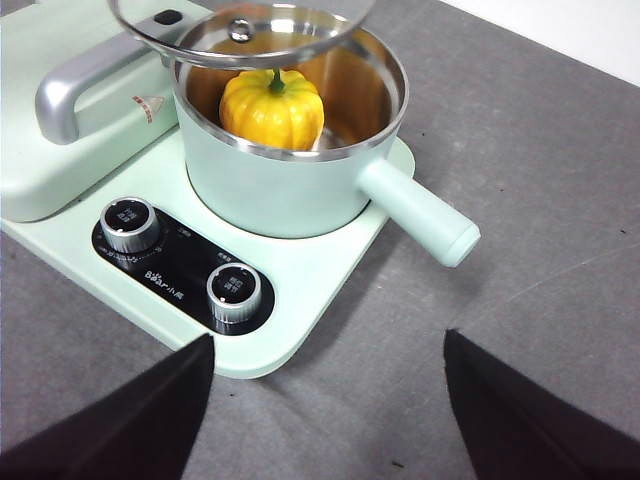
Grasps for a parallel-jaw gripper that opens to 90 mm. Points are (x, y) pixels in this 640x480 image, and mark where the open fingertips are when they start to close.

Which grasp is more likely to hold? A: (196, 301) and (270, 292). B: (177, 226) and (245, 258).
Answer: A

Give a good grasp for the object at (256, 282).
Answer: [[189, 299], [277, 296]]

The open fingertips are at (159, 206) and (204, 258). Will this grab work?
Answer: No

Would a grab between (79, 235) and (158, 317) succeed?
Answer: No

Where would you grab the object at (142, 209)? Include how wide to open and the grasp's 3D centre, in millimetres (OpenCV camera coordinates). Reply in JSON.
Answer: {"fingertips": [[117, 191], [145, 277]], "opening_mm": 76, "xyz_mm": [-132, -4, 303]}

